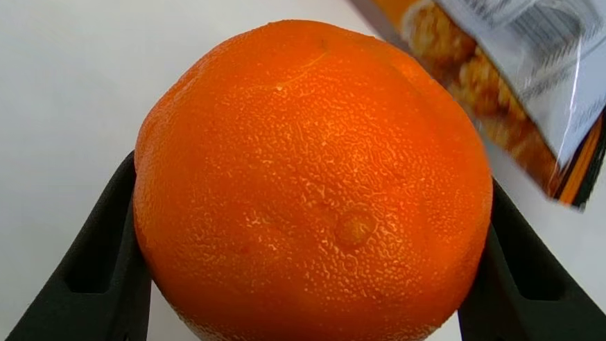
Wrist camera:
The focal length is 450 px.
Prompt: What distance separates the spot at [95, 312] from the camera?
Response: 7.1 centimetres

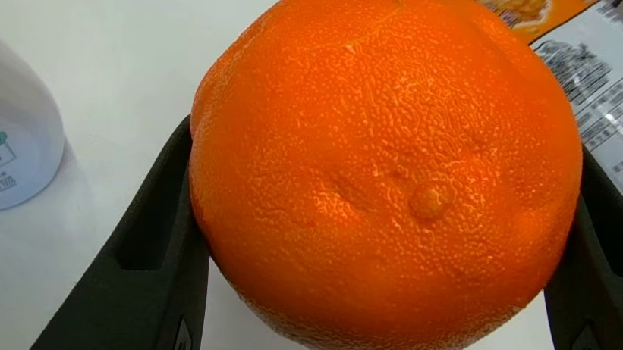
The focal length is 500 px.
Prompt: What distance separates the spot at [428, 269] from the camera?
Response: 7.4 centimetres

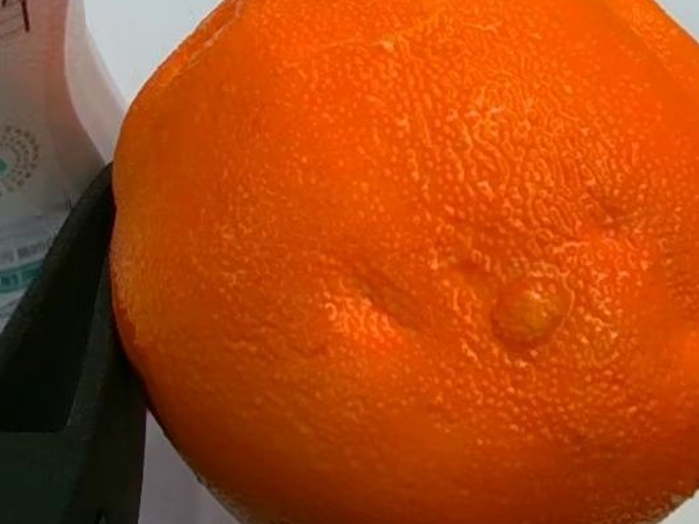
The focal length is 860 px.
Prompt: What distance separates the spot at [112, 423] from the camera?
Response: 8.8 centimetres

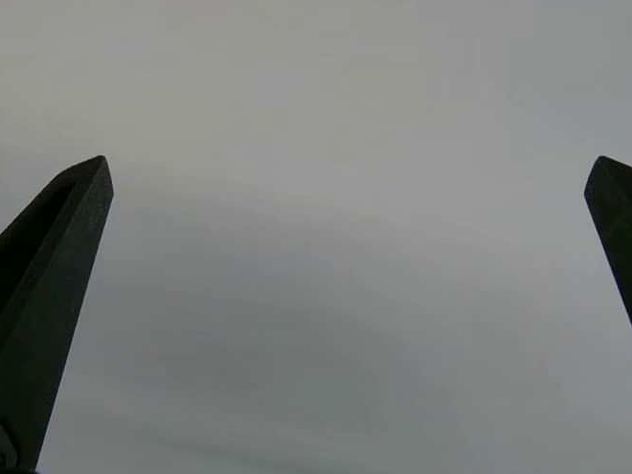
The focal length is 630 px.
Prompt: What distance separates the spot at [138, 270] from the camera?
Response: 30.4 centimetres

